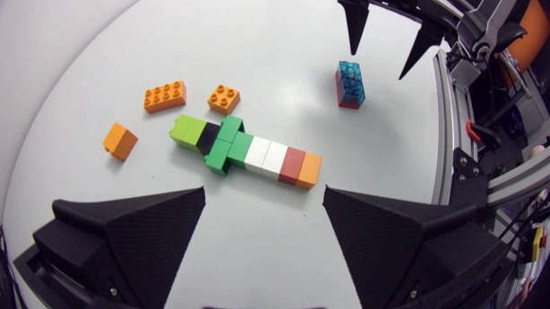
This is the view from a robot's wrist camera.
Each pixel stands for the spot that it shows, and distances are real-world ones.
Euclidean distance the spot at (x=407, y=25) to the spot at (x=365, y=16)	13.6 inches.
the spot at (x=407, y=25) z-depth	15.1 inches.
closest to lens, the spot at (x=101, y=112) or the spot at (x=248, y=145)	The spot at (x=248, y=145).
the spot at (x=248, y=145) ↔ the spot at (x=101, y=108) distance	11.5 inches.
depth margin the spot at (x=101, y=108) over the spot at (x=266, y=225)	1.7 inches.
the spot at (x=365, y=16) z distance from camera	7.9 inches.
